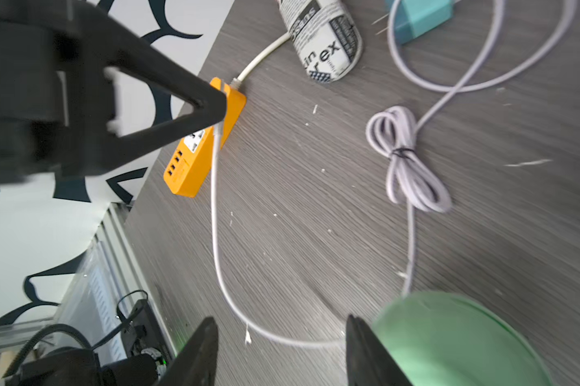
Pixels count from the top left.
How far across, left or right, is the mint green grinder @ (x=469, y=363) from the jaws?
Right 7.1 centimeters
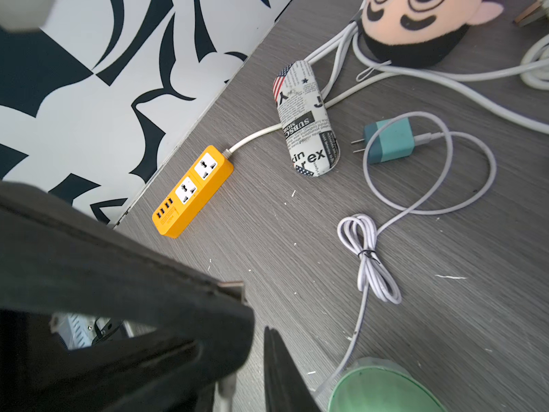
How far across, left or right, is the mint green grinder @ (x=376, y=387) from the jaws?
Right 9.4 centimeters
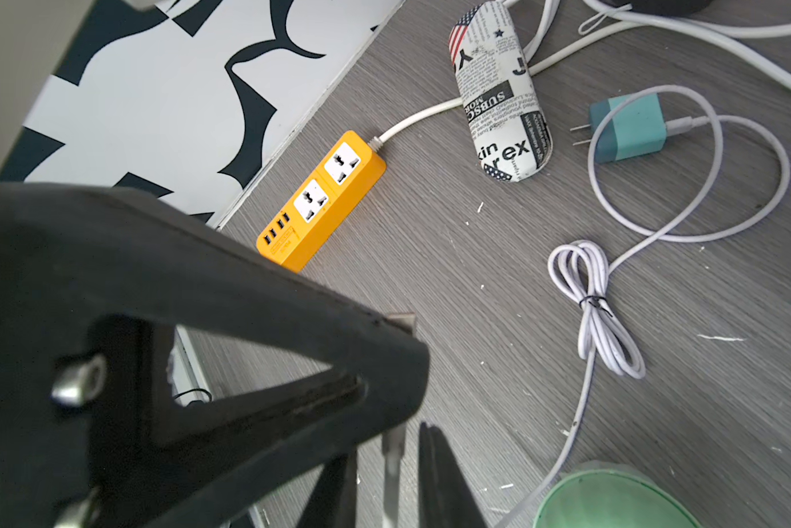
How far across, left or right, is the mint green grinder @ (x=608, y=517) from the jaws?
Right 9.5 centimeters
